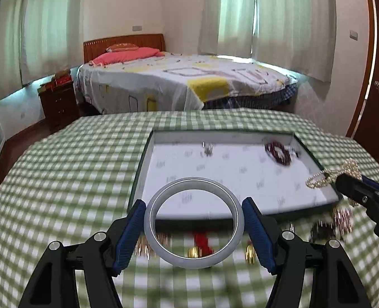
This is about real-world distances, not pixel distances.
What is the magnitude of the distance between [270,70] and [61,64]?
7.988 feet

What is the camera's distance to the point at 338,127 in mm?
1262

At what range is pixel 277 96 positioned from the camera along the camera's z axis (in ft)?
3.894

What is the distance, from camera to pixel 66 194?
241 millimetres

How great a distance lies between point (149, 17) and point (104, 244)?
10.367ft

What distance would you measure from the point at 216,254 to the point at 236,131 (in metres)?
0.302

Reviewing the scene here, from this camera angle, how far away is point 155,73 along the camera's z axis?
2.390 ft

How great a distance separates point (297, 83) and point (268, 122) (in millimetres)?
1365

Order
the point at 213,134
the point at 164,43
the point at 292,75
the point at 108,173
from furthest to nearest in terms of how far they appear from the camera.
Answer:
the point at 164,43 → the point at 292,75 → the point at 213,134 → the point at 108,173

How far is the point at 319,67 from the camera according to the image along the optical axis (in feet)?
3.657

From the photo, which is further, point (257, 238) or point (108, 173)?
point (108, 173)

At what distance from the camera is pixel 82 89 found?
164.9cm

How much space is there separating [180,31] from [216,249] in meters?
2.849

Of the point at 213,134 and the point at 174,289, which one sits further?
the point at 213,134

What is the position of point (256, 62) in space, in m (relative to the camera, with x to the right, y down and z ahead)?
(0.736, -1.026, 1.612)

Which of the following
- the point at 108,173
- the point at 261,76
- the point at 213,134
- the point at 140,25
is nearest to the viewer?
the point at 108,173

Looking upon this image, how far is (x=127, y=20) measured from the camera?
6.292ft

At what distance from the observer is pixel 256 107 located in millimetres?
981

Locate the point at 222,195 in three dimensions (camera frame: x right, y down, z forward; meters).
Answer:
(0.025, 0.031, 0.125)

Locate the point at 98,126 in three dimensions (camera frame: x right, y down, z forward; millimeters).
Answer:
(-266, -80, 445)

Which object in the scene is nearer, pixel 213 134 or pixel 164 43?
pixel 213 134

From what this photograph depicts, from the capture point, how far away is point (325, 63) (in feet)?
3.422

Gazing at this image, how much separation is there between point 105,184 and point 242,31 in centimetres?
200.3
